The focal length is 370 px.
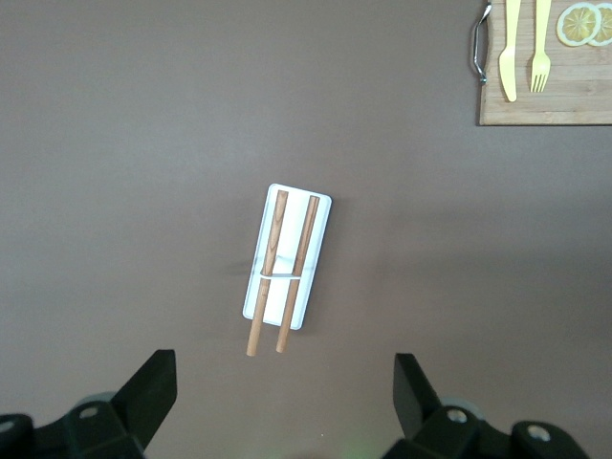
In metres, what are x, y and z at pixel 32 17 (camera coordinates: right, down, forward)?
(-0.443, -0.346, 0.592)

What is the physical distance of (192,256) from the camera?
2.101ft

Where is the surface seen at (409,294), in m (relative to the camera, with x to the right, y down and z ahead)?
(0.173, 0.104, 0.637)

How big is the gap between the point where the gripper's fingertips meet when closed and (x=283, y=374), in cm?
53.8

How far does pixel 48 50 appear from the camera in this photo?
59.8 cm

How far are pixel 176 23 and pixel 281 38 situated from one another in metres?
0.170

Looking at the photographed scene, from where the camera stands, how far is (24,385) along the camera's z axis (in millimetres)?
686

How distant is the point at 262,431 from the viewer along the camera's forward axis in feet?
2.247

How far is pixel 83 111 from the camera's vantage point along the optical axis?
2.004 feet

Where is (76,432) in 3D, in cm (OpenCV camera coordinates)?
(-6.2, 5.3, 9.8)

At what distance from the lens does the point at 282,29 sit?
0.582m

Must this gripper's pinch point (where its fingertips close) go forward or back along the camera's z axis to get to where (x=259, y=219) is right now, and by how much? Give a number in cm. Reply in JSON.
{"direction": "forward", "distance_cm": 46.3}

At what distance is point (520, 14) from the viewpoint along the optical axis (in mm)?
555

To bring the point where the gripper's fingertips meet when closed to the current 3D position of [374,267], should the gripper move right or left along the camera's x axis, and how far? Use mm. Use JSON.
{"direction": "right", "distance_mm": 122}

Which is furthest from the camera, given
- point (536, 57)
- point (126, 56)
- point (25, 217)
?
point (25, 217)

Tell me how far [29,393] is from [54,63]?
1.949ft

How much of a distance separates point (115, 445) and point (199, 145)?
577mm

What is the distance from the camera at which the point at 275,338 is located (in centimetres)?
65.7

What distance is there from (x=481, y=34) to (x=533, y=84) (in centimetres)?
11.1

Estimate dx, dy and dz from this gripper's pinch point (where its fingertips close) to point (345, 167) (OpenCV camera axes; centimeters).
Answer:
(7.1, -17.0, 44.6)

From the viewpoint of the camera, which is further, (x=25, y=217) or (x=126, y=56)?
(x=25, y=217)

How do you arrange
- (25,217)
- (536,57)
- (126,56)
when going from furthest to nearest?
(25,217) → (126,56) → (536,57)

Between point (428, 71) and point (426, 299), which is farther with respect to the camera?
point (426, 299)

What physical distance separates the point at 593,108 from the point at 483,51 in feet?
0.644

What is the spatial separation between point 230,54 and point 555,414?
2.746 feet

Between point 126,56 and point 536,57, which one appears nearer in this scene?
point 536,57

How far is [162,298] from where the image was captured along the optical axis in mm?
653
